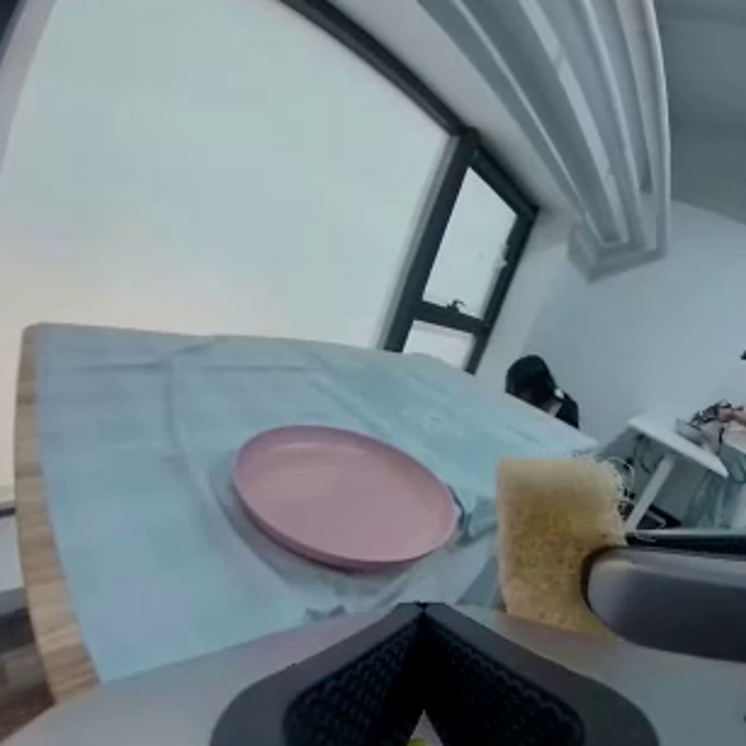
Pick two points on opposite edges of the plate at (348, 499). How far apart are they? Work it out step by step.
True size ≈ 24.1 cm
Edge pixels: (233, 473), (457, 529)
Size in the image = sqrt((457 - 233)^2 + (529 - 473)^2) = 231 px
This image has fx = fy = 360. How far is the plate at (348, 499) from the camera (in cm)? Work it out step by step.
Depth = focal length * true size / size in the image = 360 * 24.1 / 231 = 37.6 cm
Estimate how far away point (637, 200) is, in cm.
181.3
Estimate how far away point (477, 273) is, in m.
2.068
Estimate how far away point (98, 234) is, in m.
0.727
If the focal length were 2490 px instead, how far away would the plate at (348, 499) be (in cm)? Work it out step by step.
Depth = focal length * true size / size in the image = 2490 * 24.1 / 231 = 259.8 cm
